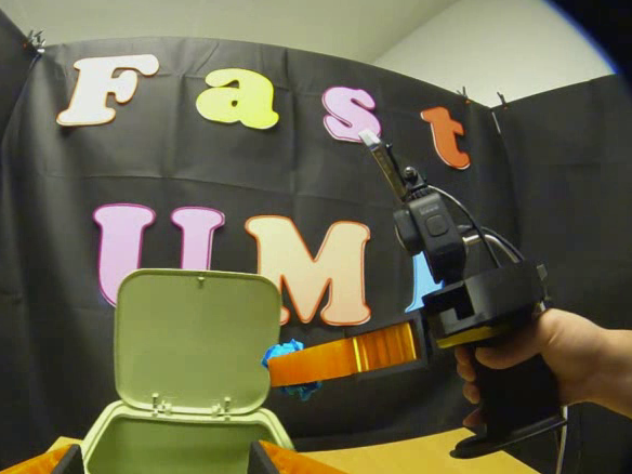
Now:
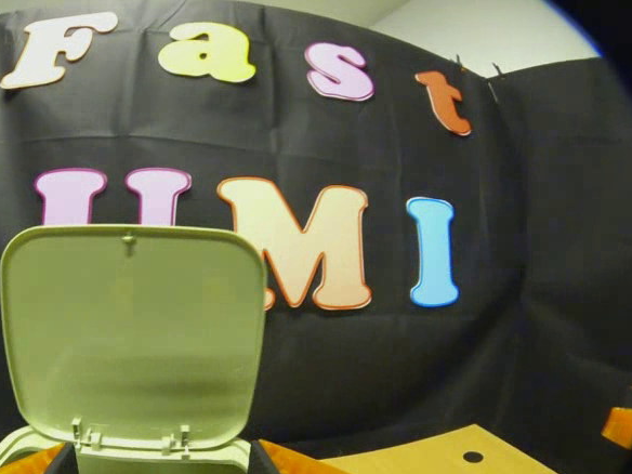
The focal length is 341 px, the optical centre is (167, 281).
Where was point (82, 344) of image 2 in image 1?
[167, 343]
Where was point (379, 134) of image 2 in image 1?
[383, 173]
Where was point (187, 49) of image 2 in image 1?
[221, 96]
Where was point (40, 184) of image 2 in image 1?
[98, 216]
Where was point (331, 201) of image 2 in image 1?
[339, 235]
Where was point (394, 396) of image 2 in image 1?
[390, 400]
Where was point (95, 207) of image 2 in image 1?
[145, 238]
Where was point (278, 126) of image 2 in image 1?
[296, 168]
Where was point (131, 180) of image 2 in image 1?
[175, 216]
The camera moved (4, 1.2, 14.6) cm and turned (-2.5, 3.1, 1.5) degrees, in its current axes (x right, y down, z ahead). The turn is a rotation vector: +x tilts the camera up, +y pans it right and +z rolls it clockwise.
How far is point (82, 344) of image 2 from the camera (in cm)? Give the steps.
Match in image 1: (167, 343)
Lens distortion: too large to triangulate
Estimated depth ≈ 22.9 cm
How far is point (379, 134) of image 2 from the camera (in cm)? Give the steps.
Match in image 1: (383, 173)
Lens distortion: too large to triangulate
Estimated depth ≈ 61.3 cm
